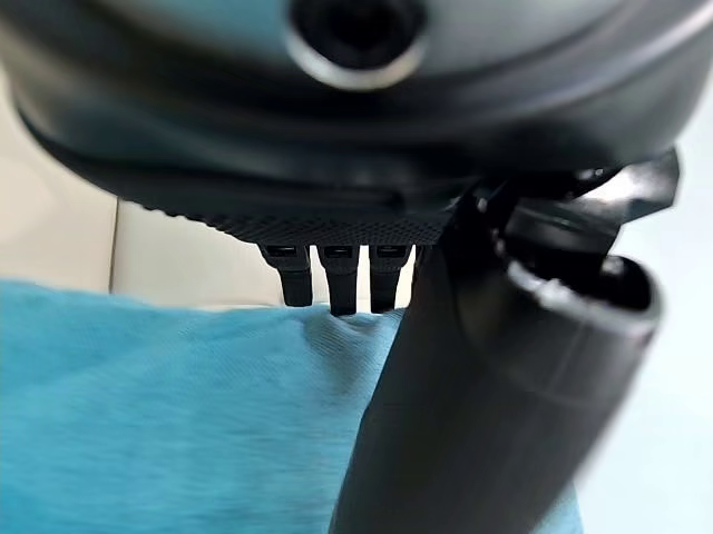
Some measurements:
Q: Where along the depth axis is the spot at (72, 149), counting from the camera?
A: It's roughly 0.060 meters from the lens.
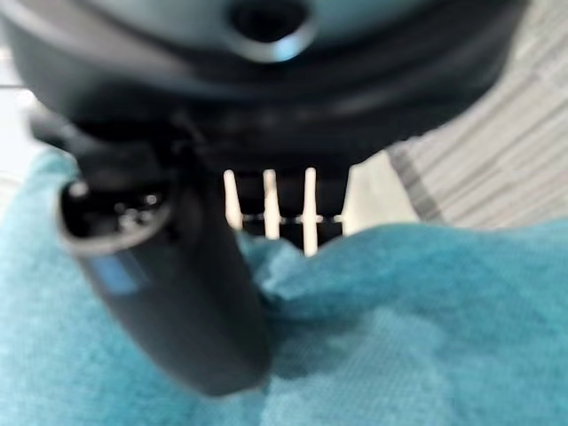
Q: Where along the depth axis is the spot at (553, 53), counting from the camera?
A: It's roughly 0.588 meters from the lens.
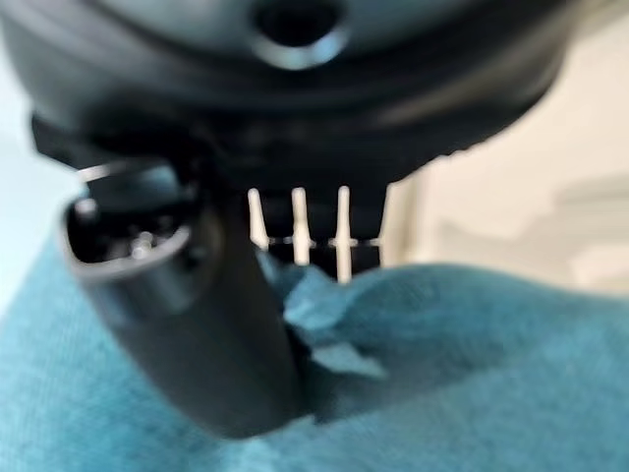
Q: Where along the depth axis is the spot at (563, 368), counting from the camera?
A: It's roughly 0.082 meters from the lens.
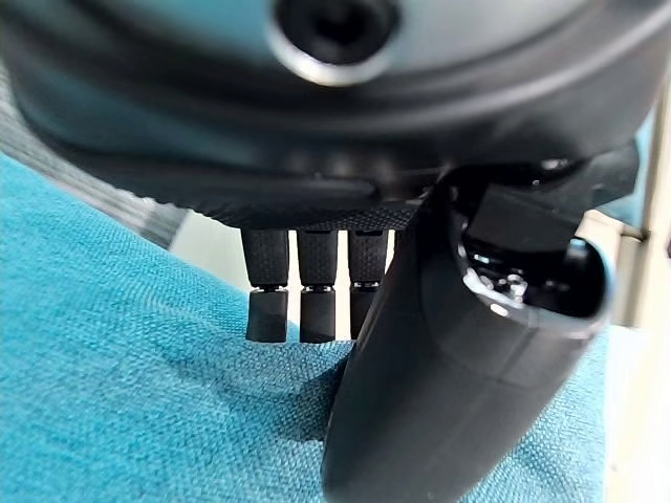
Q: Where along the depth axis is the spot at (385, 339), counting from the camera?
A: It's roughly 0.076 meters from the lens.
